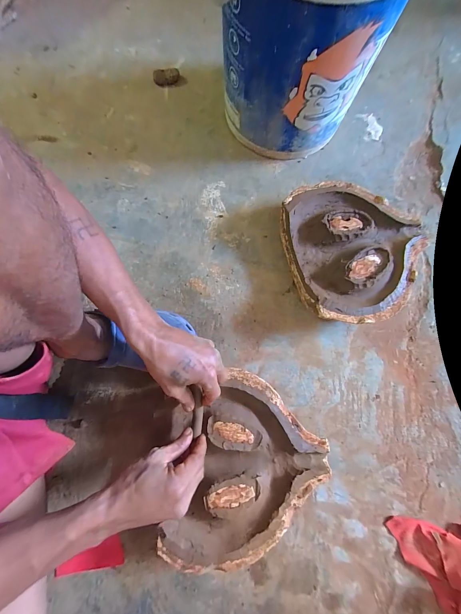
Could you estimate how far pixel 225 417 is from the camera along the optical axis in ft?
1.347

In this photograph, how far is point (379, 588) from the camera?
0.413m

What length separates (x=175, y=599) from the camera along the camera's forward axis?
0.403 m

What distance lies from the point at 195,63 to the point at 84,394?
770mm

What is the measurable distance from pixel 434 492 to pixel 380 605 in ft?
0.637

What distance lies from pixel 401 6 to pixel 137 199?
1.628ft

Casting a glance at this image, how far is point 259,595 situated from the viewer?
410mm

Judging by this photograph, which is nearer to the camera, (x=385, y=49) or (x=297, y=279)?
(x=297, y=279)

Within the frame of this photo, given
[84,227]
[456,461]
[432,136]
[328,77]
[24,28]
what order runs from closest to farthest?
[84,227]
[328,77]
[456,461]
[432,136]
[24,28]

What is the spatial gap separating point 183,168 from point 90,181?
200 mm

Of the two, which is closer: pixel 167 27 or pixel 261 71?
pixel 261 71

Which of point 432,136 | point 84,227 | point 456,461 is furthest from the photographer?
point 432,136

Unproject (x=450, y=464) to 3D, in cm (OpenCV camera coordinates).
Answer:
(38.9, 28.0, 45.4)

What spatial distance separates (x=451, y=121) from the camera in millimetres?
575

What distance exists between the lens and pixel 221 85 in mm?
572

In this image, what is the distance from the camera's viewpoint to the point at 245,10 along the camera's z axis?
34.4 cm

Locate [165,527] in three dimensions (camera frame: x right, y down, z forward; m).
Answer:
(-0.096, 0.323, 0.375)

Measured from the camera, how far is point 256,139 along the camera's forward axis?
532 millimetres

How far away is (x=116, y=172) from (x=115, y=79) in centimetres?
26.9

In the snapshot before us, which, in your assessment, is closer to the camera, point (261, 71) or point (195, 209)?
point (261, 71)

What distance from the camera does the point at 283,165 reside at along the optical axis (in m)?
0.562

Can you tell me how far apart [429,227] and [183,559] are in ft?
2.426

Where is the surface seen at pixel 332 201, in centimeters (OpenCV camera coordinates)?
(19.9, -20.6, 50.0)
